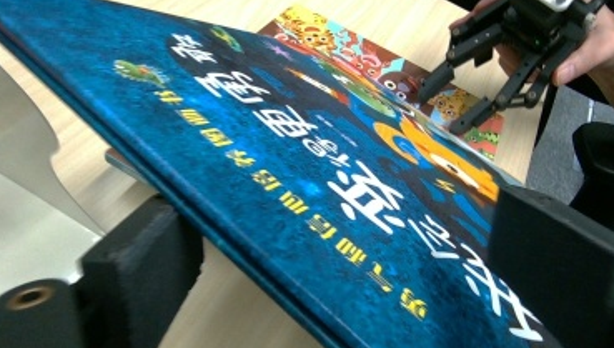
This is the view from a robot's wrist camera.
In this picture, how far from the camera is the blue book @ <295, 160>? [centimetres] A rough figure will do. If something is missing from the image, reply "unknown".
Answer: 11 centimeters
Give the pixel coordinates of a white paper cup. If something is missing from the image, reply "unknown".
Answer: unknown
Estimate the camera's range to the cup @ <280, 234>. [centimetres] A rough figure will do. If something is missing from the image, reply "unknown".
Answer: unknown
